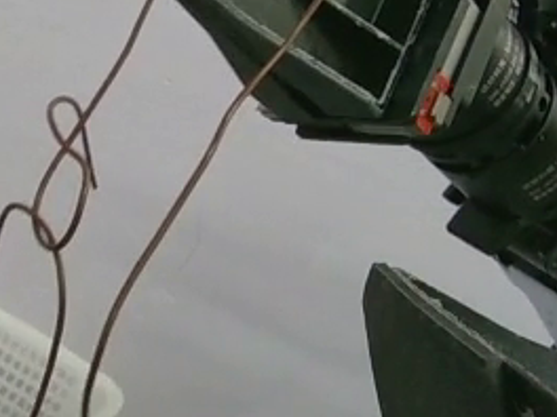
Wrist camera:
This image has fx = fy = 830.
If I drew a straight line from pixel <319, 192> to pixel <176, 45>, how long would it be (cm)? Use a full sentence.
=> A string stretched from pixel <319, 192> to pixel <176, 45> would measure 18.3 centimetres.
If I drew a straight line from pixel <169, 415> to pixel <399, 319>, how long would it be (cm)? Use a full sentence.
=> A string stretched from pixel <169, 415> to pixel <399, 319> would measure 70.2 centimetres.
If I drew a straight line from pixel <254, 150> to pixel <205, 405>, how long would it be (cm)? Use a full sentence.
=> A string stretched from pixel <254, 150> to pixel <205, 405> would measure 25.2 centimetres.
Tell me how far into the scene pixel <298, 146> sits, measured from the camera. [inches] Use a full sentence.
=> Pixel <298, 146> appears at a camera distance of 29.3 inches.
